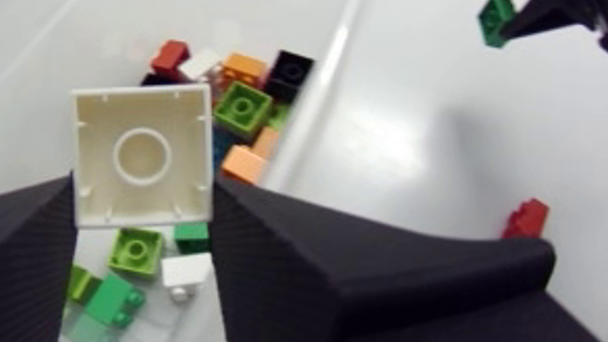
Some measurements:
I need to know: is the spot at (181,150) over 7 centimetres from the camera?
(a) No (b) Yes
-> b
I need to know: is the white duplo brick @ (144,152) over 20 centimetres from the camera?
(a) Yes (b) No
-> b
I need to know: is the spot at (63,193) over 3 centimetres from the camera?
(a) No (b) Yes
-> b
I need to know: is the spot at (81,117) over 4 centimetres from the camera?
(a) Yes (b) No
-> a
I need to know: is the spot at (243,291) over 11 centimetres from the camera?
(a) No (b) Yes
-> a
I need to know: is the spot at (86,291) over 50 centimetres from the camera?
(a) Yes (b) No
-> b
